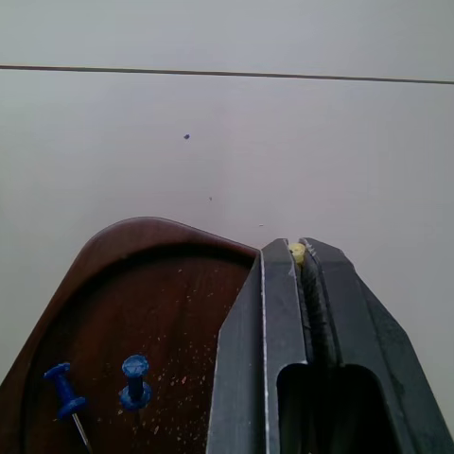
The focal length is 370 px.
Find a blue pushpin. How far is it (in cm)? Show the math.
Location: (134, 396)
Opposite edges: (135, 355), (135, 410)
Span in pixels = 410 - 355 = 55 px
Actual span ~ 1.5 cm
Distance = focal length * actual span / span in pixels = 370 * 1.5 / 55 = 10.1 cm
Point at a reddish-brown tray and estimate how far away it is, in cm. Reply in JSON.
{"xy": [151, 288], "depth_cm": 11.6}
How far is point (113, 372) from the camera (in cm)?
10.4
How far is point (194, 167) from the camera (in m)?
0.148
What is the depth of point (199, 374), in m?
0.105
